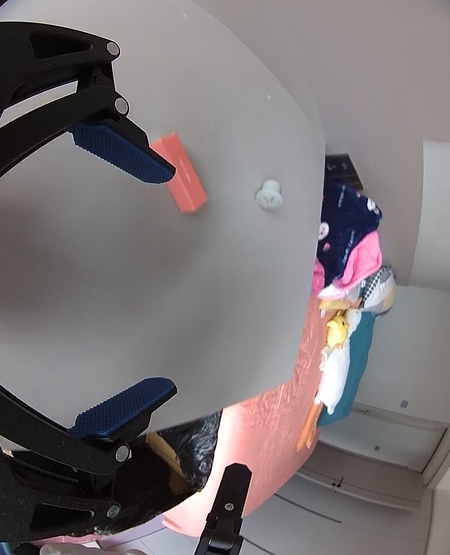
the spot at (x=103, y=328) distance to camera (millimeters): 161
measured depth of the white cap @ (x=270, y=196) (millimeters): 257
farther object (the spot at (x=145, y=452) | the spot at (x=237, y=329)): spot at (x=145, y=452)
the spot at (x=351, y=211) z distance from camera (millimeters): 505
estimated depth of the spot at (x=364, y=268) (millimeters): 517
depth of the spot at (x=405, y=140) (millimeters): 306
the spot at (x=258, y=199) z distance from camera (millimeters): 269
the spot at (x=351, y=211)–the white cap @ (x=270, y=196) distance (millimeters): 361
